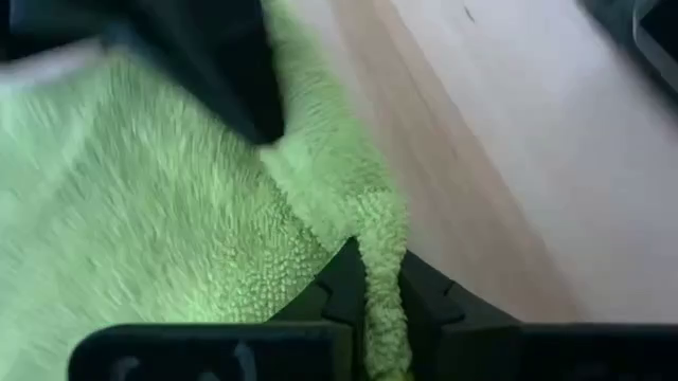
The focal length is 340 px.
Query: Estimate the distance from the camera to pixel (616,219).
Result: The camera's distance to pixel (616,219) comes out to 10.4 centimetres.
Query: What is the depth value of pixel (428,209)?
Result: From the lens, pixel (428,209) is about 11.5 centimetres away.
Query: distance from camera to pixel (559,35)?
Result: Pixel (559,35) is at a depth of 12.9 centimetres.
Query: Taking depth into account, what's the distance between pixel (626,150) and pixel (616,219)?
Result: The vector from pixel (626,150) to pixel (616,219) has a length of 2.5 centimetres.
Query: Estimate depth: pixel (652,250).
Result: From the look of it, pixel (652,250) is 10.0 centimetres from the camera.
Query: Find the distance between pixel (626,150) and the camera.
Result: Relative to the camera, pixel (626,150) sits at a depth of 11.1 centimetres.
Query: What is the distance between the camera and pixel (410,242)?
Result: Measured from the camera, pixel (410,242) is 11.2 centimetres away.
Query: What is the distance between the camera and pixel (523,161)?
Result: The camera sees pixel (523,161) at a depth of 11.5 centimetres.
